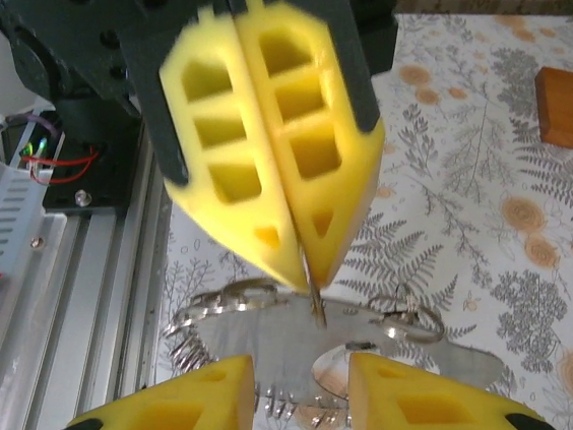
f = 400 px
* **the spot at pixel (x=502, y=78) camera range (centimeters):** 48.3
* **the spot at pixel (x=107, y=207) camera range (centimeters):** 33.9
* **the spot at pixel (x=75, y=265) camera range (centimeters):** 31.9
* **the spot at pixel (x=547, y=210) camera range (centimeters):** 36.3
